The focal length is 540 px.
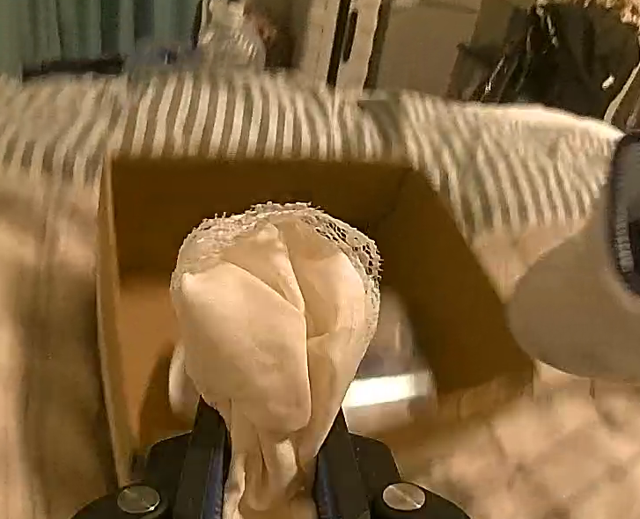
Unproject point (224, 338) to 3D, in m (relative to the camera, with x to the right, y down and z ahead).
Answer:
(-0.016, 0.013, 0.088)

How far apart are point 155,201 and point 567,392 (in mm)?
319

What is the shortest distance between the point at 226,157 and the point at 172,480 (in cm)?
25.8

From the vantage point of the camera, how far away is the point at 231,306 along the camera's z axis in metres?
0.088

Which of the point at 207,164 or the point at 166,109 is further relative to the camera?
the point at 166,109

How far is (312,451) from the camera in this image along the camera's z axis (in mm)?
93

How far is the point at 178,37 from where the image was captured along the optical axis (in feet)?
7.278

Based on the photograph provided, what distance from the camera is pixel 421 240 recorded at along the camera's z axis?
377mm

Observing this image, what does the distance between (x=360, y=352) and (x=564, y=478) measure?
0.277 metres

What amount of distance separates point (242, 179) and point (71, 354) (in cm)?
15.1

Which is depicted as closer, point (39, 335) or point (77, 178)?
point (39, 335)

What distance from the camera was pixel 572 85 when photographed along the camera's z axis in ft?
4.650

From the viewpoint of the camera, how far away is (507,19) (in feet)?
6.931

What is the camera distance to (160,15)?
7.009 ft

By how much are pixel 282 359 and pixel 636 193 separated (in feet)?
0.314

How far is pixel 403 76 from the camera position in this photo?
212.1 cm

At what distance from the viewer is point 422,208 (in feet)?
1.232

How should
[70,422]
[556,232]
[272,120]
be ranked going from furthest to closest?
[272,120]
[556,232]
[70,422]

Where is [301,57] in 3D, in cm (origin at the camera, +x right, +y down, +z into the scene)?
(-6.1, -77.8, 199.1)

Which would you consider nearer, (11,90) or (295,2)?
(11,90)

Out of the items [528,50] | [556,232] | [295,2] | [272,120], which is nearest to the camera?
[556,232]

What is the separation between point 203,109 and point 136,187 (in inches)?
8.44

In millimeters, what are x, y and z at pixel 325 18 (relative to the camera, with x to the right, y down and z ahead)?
(34, -897, 1880)
